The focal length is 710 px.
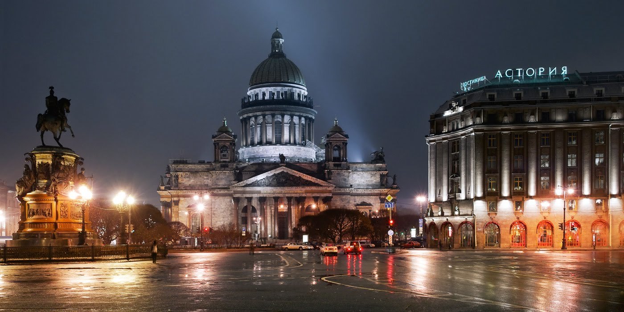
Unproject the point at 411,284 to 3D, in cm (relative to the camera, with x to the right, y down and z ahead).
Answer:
(423, 546, 3036)

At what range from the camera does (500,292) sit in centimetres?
2720

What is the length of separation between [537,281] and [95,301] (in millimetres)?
19563

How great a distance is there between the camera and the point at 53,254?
44.1 metres

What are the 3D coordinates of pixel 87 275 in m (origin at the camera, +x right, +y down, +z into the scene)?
(-10.96, 5.81, 34.81)

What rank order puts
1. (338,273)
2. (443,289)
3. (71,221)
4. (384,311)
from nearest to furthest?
(384,311) < (443,289) < (338,273) < (71,221)

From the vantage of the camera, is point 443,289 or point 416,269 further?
point 416,269

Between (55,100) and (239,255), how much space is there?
99.1ft

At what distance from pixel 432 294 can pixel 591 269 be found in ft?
61.7

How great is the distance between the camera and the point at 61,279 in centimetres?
3241

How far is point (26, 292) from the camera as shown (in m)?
26.5

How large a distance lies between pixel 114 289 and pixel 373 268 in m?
18.4

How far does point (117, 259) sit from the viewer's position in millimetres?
49500

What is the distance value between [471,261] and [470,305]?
30996mm

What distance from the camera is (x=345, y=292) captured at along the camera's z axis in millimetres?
27047

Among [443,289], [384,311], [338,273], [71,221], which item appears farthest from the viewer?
[71,221]

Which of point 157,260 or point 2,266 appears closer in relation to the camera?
point 2,266

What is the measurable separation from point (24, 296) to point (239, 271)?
16.6 metres

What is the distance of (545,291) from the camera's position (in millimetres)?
27703

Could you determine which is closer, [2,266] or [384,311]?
[384,311]

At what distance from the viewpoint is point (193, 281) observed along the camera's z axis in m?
31.9

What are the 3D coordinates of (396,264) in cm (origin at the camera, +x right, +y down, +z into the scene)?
(566, 723, 4759)

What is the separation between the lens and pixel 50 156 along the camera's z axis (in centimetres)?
4428
